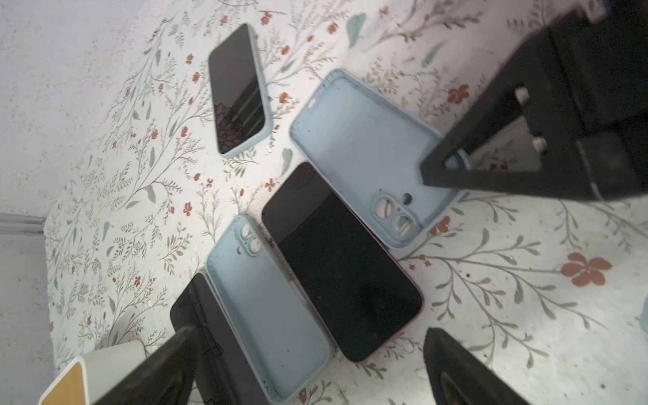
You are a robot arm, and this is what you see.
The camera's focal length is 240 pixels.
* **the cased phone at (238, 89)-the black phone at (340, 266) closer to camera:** the black phone
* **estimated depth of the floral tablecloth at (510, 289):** 14.7 cm
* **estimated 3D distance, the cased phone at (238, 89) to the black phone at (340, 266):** 21.5 cm
